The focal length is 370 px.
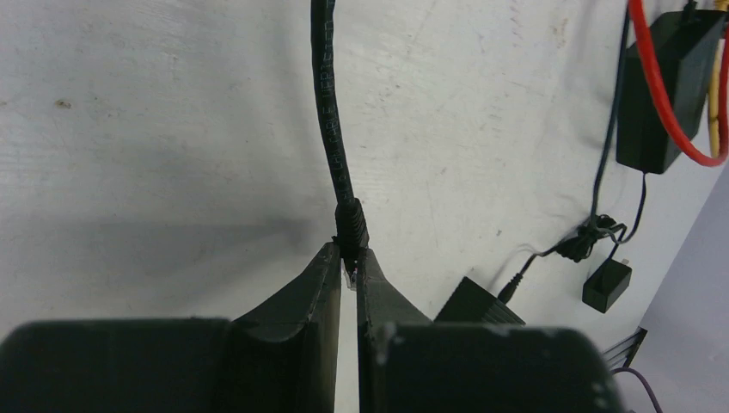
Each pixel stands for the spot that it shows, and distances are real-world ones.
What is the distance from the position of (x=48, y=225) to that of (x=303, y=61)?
0.312 ft

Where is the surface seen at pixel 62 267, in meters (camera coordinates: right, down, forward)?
(-0.094, 0.017, 0.115)

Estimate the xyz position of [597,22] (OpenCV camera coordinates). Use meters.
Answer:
(0.147, -0.117, 0.229)

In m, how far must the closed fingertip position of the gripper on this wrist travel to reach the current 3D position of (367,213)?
0.035

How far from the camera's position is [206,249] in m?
0.140

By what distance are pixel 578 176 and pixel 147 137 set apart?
0.985ft

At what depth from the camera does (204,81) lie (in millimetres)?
117

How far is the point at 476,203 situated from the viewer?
0.751 feet

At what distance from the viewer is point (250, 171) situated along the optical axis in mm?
138

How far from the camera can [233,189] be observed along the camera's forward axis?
0.137 meters

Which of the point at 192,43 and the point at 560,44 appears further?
the point at 560,44

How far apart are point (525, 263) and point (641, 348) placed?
613 millimetres

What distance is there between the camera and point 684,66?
23.9 cm

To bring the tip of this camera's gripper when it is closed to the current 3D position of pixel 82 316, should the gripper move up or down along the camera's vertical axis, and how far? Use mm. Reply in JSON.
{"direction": "down", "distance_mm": 18}

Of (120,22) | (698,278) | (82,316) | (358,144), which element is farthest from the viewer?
(698,278)

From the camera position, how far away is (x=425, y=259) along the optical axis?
22.0 centimetres

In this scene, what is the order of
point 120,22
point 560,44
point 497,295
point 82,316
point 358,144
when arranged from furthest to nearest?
1. point 497,295
2. point 560,44
3. point 358,144
4. point 82,316
5. point 120,22

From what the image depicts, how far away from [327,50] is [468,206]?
141 mm

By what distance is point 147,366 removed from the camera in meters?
0.031

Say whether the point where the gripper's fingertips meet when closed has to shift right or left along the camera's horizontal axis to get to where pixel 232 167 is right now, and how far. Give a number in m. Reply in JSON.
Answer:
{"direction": "left", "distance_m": 0.041}

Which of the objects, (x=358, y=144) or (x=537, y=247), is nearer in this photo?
(x=358, y=144)

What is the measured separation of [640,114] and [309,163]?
10.51 inches

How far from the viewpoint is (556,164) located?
0.267 meters

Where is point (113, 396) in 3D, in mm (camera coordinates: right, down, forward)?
(-20, 15, 30)

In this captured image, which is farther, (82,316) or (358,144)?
(358,144)

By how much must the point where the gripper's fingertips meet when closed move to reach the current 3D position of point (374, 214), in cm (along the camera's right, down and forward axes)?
(1.1, -1.5, 3.3)

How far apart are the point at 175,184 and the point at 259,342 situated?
101mm
